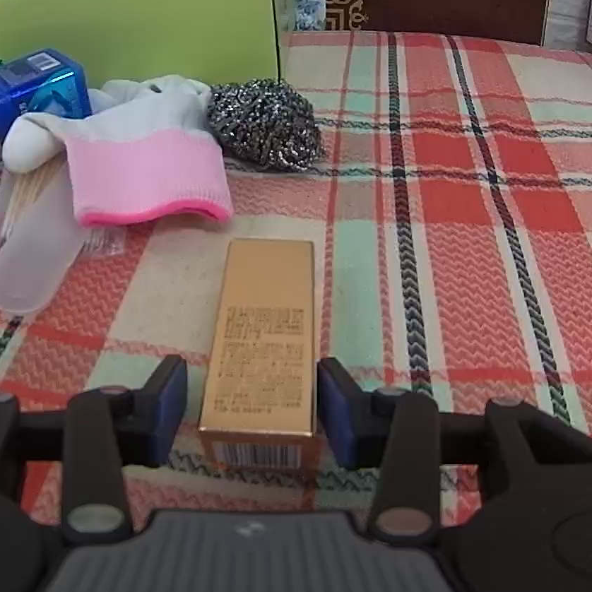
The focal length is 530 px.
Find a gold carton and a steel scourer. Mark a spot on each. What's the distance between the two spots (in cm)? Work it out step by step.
Gold carton: pixel (265, 341), depth ≈ 13.9 cm
Steel scourer: pixel (265, 125), depth ≈ 25.4 cm
Offset in the image plane ≈ 8.4 cm
Depth offset = 25.4 - 13.9 = 11.5 cm
Straight-line distance = √(offset in the image plane² + depth offset²) = √(8.4² + 11.5²) = 14.2 cm
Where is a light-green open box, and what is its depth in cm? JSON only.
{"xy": [107, 15], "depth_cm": 30.4}
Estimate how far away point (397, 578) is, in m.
0.047
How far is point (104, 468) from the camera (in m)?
0.068
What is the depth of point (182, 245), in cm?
22.7
